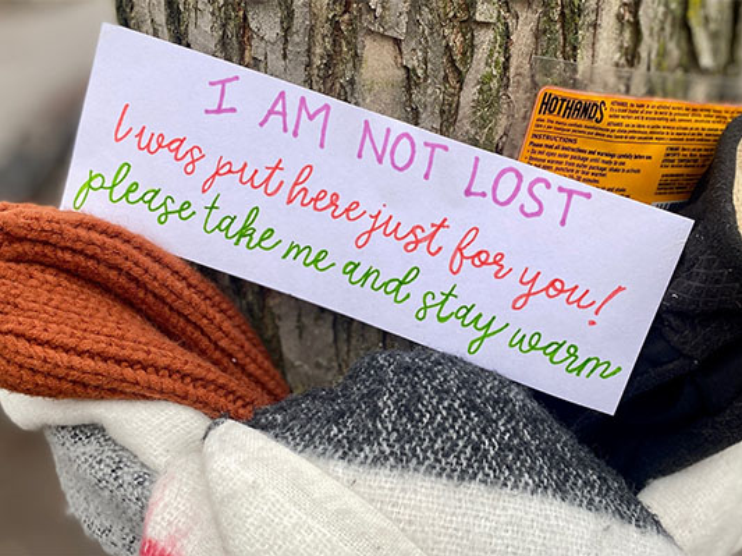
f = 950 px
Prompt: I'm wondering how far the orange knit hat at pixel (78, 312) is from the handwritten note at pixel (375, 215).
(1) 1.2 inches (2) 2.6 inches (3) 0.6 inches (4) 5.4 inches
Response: (4) 5.4 inches

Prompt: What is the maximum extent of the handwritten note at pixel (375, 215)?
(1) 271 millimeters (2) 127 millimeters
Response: (1) 271 millimeters

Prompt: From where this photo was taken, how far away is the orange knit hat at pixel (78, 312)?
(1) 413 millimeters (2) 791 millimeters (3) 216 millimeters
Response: (1) 413 millimeters

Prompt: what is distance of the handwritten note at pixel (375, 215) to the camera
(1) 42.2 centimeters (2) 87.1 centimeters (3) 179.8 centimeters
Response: (1) 42.2 centimeters

